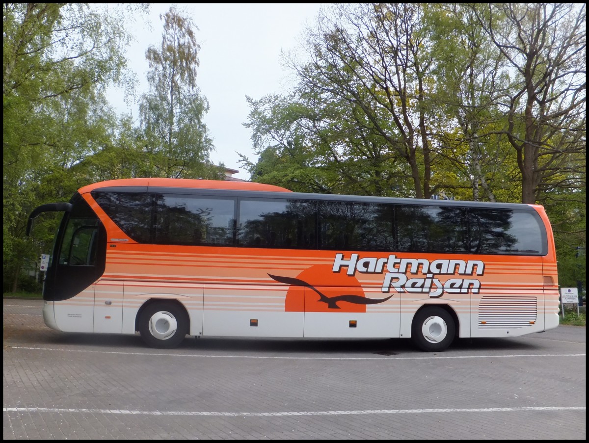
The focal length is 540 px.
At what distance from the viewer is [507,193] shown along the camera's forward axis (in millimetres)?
25516

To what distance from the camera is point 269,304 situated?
38.7 feet

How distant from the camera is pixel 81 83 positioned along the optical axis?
1825 centimetres

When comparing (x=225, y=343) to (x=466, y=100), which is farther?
(x=466, y=100)

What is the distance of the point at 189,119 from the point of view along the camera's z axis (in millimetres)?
36094

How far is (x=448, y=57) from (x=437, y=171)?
8.00m

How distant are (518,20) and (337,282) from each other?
11194 millimetres

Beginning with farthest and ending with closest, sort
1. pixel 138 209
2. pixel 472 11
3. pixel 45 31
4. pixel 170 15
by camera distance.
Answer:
pixel 170 15
pixel 472 11
pixel 45 31
pixel 138 209

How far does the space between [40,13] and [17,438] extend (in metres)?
12.9

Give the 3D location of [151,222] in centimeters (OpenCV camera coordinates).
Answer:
(-313, 3, 1175)

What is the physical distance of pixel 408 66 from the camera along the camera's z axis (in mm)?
22531

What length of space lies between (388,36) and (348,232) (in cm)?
1335

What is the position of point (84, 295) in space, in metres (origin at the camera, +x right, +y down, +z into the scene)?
(-4.55, 1.60, 11.64)

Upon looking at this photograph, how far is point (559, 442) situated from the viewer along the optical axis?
214 inches

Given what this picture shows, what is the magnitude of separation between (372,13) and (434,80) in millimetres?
3863

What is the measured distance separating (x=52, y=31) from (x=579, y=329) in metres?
20.5

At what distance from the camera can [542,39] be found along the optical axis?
56.8 ft

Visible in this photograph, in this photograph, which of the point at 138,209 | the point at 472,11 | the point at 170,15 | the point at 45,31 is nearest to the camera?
the point at 138,209

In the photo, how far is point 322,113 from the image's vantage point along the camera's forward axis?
24859mm

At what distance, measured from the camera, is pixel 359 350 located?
501 inches

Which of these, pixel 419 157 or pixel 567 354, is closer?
pixel 567 354

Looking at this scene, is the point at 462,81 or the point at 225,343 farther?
the point at 462,81

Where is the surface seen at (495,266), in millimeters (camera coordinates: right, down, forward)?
(4669, 1038, 12461)
